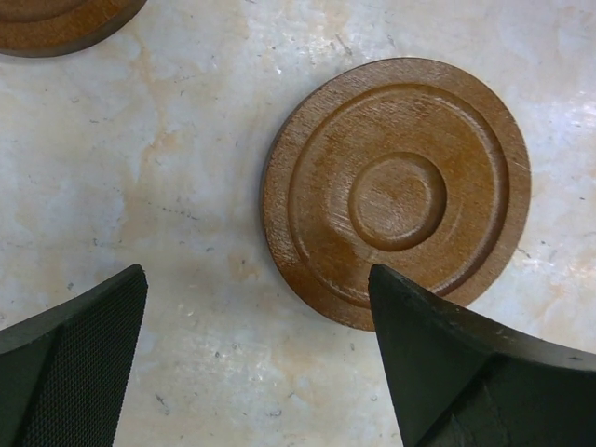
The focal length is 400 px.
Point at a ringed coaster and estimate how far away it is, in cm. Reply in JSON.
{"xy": [397, 182], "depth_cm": 16.1}
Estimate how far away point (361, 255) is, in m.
0.165
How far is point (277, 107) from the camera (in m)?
0.161
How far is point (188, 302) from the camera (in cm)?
17.3
